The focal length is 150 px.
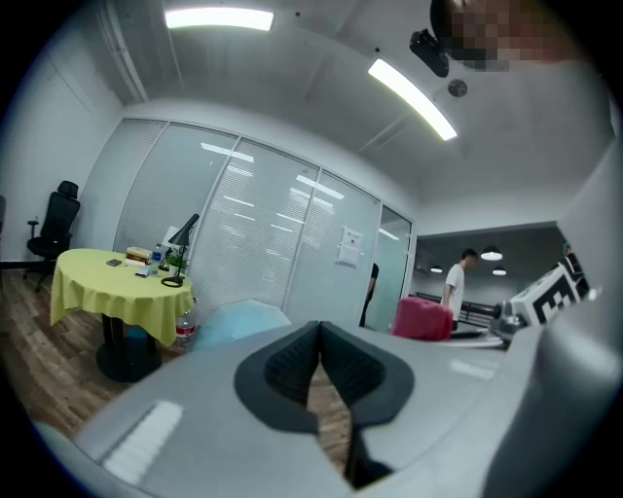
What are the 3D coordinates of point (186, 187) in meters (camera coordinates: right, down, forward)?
(-1.459, -0.698, 1.300)

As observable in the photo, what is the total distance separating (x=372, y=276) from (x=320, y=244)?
43.69 inches

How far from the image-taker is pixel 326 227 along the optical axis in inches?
77.18

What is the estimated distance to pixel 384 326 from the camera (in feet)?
8.383

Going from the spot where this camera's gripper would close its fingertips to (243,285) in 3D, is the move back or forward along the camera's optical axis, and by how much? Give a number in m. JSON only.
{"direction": "forward", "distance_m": 1.439}

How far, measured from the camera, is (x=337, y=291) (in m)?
2.009

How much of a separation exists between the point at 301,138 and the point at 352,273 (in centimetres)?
213.9

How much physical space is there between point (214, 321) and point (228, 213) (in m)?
1.122

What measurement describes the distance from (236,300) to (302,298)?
0.797 meters

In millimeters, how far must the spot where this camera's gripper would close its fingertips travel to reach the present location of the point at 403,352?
65

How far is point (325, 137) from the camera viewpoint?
6.528 ft

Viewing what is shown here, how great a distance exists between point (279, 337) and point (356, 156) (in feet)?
9.124

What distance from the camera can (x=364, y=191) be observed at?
2.220 metres

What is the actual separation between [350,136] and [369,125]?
552 millimetres

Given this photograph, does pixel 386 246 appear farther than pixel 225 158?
Yes

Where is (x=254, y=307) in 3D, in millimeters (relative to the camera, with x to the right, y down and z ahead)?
(-566, 575, 1292)

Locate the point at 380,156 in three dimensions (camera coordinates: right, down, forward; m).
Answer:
(1.278, -1.777, 2.422)

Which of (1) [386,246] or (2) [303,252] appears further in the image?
(1) [386,246]

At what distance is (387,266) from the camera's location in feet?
8.356

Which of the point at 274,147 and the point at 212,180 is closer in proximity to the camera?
the point at 212,180

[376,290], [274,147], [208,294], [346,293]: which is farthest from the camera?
[376,290]

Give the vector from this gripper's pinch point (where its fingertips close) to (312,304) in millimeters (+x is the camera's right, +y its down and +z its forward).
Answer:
(-19, 699, 1749)

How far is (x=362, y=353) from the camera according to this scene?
0.062 m

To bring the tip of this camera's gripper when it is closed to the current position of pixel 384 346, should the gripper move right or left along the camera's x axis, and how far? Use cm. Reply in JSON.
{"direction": "right", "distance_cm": 2.9}

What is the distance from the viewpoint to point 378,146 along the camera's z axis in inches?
92.41

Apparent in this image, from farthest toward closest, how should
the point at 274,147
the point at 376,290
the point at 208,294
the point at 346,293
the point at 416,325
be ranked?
the point at 376,290
the point at 346,293
the point at 274,147
the point at 208,294
the point at 416,325

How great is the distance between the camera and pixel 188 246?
4.287 feet
